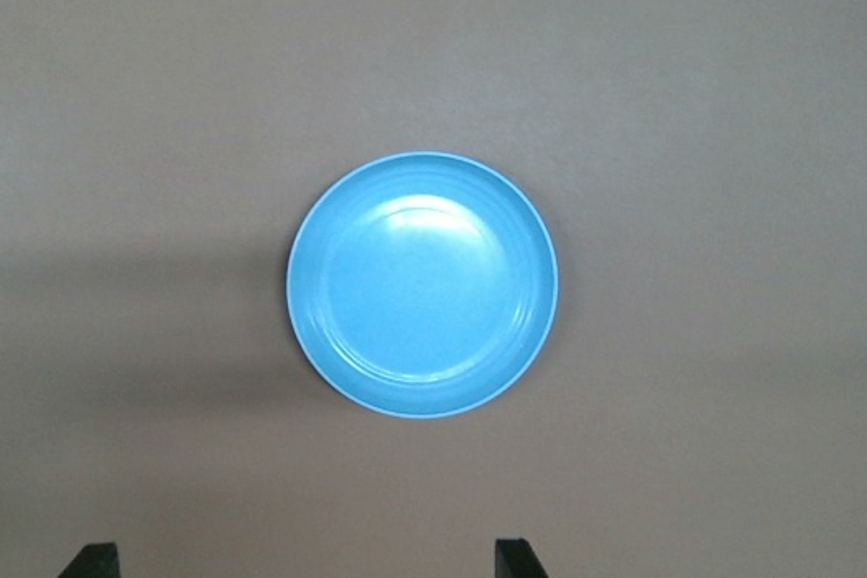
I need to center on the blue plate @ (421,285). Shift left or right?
right
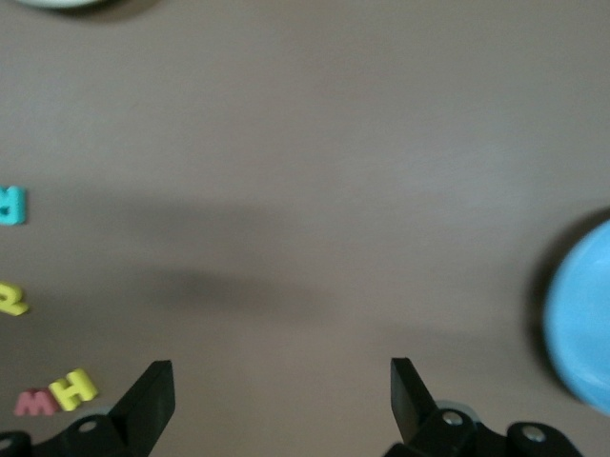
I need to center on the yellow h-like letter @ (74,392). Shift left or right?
left
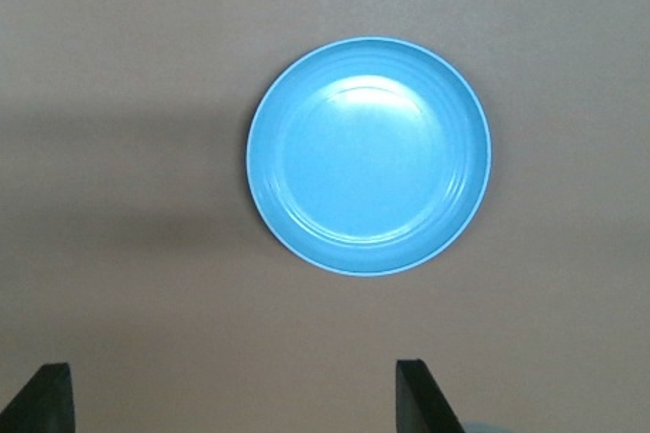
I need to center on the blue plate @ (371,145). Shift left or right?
right
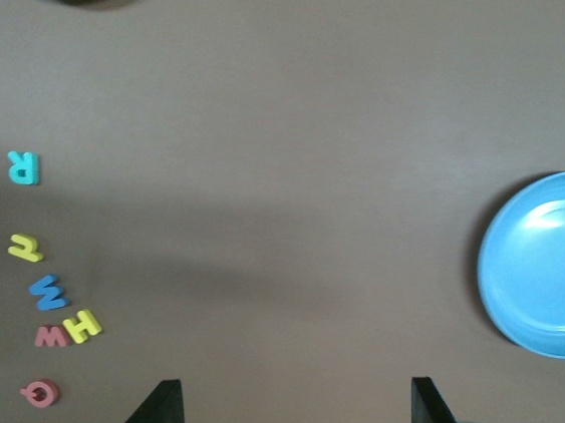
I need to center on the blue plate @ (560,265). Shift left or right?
right
